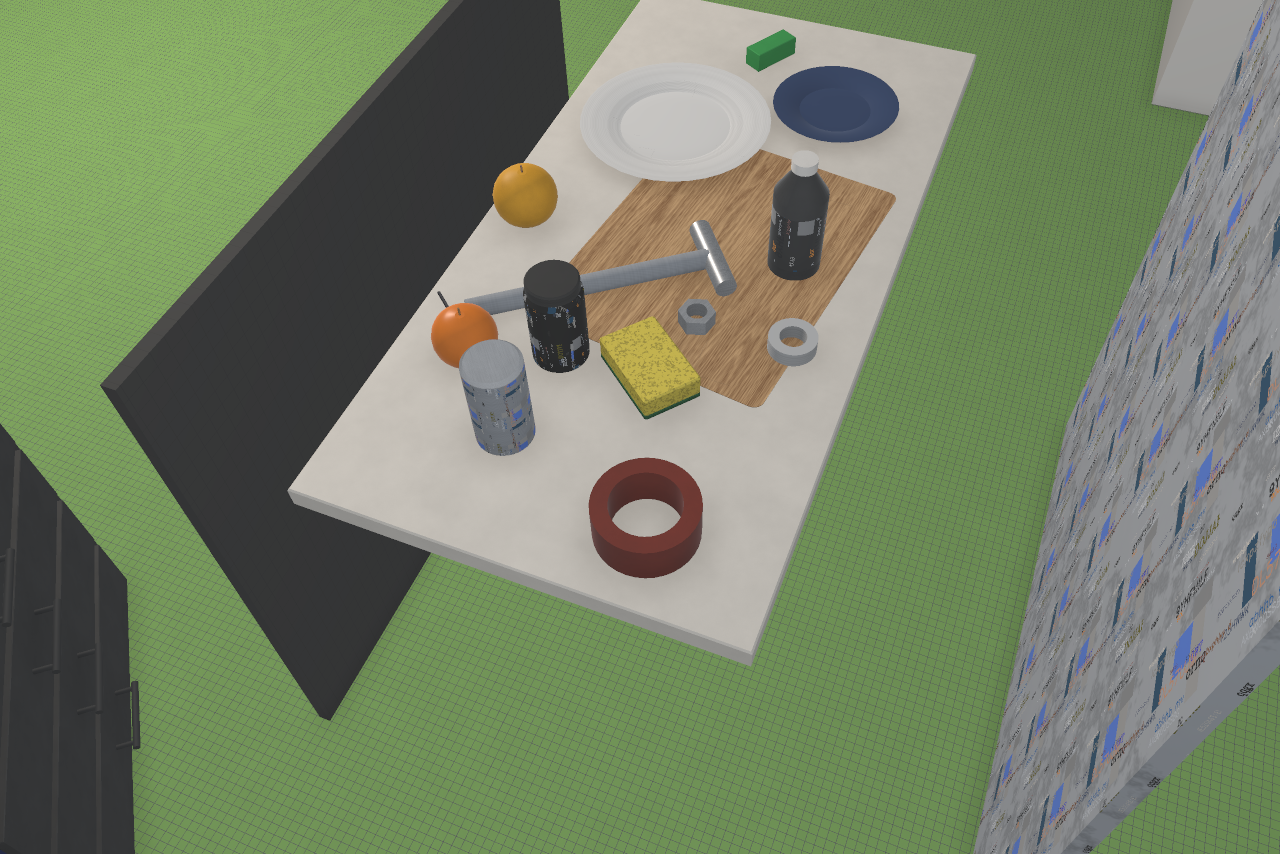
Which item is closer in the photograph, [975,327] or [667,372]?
[667,372]

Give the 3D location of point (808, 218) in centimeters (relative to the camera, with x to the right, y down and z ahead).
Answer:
(19.3, -23.9, 124.7)

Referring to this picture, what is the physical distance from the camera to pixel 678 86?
1559 millimetres

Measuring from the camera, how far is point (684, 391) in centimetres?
119.7

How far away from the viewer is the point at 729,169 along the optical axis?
4.700 ft

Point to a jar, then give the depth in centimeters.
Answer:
[556,316], 116.6 centimeters

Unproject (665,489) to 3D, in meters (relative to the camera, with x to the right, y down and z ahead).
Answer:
(0.026, 0.064, 1.115)

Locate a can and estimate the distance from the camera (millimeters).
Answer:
(498, 396), 1094 millimeters

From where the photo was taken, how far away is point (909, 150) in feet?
4.82

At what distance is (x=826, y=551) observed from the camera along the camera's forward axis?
6.432ft

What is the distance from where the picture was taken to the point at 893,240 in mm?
1364

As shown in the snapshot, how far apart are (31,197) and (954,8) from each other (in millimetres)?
2437

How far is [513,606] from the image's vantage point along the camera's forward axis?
191.1 cm

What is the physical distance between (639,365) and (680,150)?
412mm

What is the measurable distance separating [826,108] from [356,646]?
1.13 m

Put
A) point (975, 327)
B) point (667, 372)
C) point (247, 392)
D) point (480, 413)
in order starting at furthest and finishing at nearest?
point (975, 327) > point (247, 392) > point (667, 372) > point (480, 413)

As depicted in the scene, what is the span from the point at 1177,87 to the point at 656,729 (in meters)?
2.04

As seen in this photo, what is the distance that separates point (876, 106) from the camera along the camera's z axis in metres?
1.52

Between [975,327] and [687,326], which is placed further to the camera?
[975,327]
